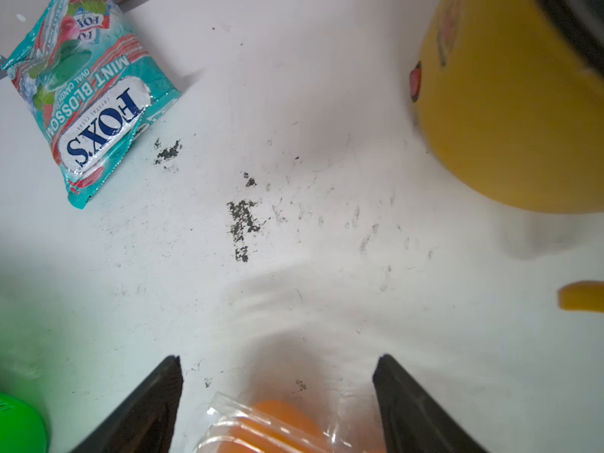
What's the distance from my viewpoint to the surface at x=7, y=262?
The camera is 22.6 centimetres from the surface at x=7, y=262.

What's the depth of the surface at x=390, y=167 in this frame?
The depth is 19.4 centimetres.

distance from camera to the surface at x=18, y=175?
23.0 centimetres, roughly.

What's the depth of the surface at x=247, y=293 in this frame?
Roughly 20.1 centimetres.

